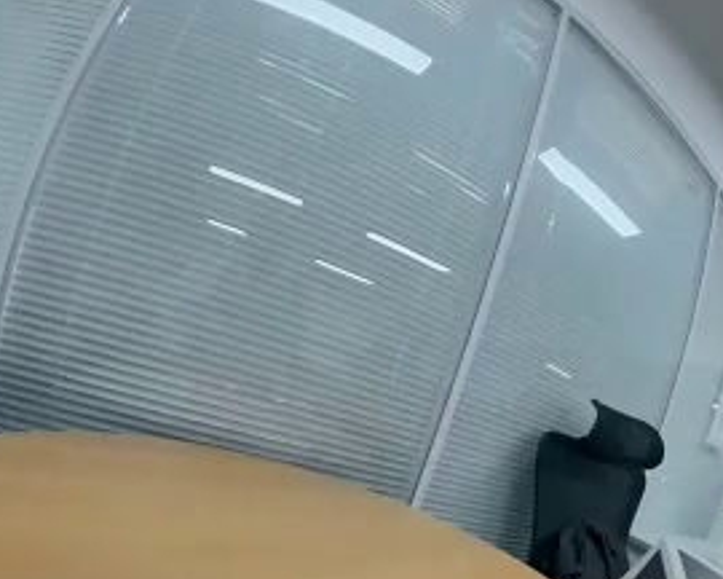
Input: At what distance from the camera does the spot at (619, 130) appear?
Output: The spot at (619, 130) is at a depth of 134.8 centimetres.
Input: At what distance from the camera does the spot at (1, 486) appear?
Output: The spot at (1, 486) is at a depth of 33.2 centimetres.
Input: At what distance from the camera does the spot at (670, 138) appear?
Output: The spot at (670, 138) is at a depth of 148.1 centimetres.
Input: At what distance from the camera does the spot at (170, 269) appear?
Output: The spot at (170, 269) is at a depth of 82.2 centimetres.
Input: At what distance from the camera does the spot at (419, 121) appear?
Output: The spot at (419, 121) is at a depth of 105.2 centimetres.
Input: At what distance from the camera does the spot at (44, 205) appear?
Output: The spot at (44, 205) is at a depth of 74.5 centimetres.
